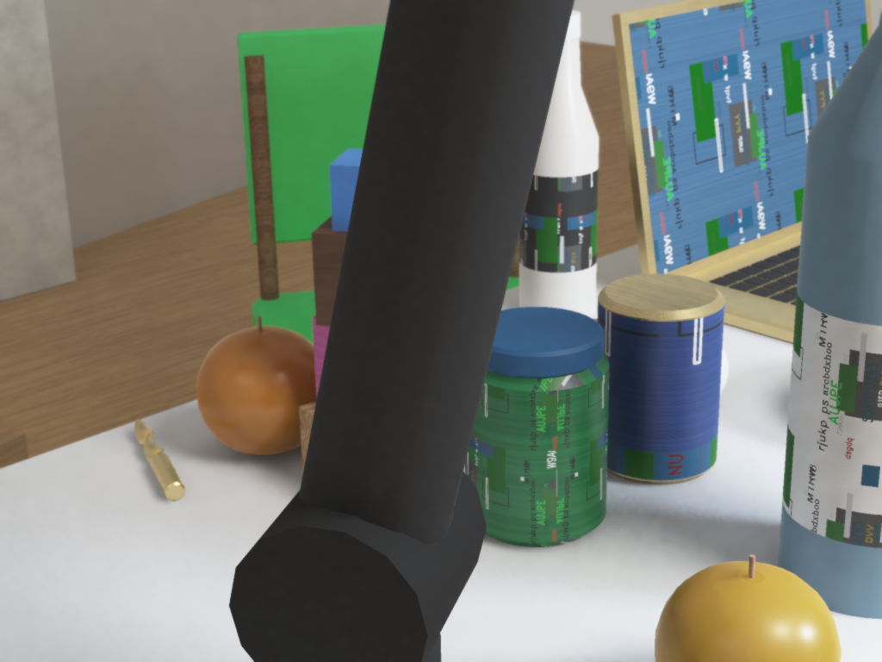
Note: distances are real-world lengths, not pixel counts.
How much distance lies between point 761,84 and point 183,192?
3240mm

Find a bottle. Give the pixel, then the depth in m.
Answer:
[562,198], 1.095 m

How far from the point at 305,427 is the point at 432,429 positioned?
1.204ft

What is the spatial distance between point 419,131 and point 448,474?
5.10 inches

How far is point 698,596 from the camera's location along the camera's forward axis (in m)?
0.625

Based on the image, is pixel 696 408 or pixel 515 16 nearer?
pixel 515 16

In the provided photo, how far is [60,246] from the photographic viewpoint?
11.982ft

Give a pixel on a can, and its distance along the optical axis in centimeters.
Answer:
(662,376), 84.1 centimeters

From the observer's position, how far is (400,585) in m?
0.511

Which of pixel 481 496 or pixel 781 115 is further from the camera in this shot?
pixel 781 115

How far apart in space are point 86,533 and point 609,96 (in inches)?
197.88

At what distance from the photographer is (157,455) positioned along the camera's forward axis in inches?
35.23

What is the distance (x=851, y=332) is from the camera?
0.684 meters

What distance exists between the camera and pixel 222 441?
0.903 meters

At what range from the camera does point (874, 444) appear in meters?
0.697

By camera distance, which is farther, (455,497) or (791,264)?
(791,264)

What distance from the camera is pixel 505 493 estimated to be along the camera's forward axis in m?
0.790

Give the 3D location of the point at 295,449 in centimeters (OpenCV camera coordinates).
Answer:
(-9.2, 7.5, 92.6)

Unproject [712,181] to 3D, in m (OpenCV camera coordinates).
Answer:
(0.223, -0.123, 1.203)
